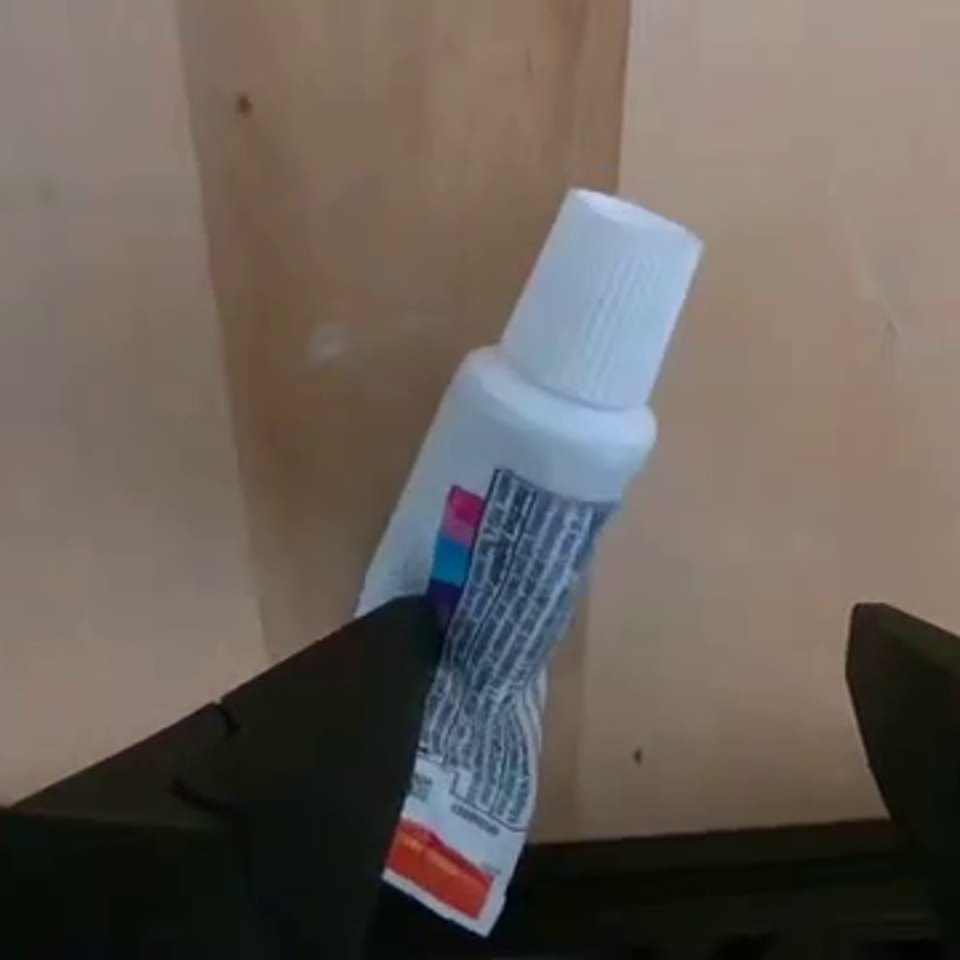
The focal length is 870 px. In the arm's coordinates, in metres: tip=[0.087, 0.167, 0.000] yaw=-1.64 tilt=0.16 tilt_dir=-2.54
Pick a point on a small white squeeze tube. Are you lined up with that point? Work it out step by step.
Small white squeeze tube: at (529, 537)
Spot straight below the gripper: (635, 572)
Offset right in the image ≈ -0.015 m
Offset up in the image ≈ 0.019 m
Image right, in the arm's axes = (cos(yaw), sin(yaw)) = (cos(-1.64), sin(-1.64)) = (-0.069, -0.998)
Image up, in the arm's axes = (-sin(yaw), cos(yaw)) = (0.998, -0.069)
Move = offset right × image right + offset up × image up = -0.015 × (-0.069, -0.998) + 0.019 × (0.998, -0.069) = (0.020, 0.014) m
Target = tip + move = (0.087, 0.167) + (0.020, 0.014) = (0.107, 0.181) m
Distance to move = √(0.020² + 0.014²) = 0.024 m
Lined up (within 0.02 m)? 0.024 ≥ 0.02, so no
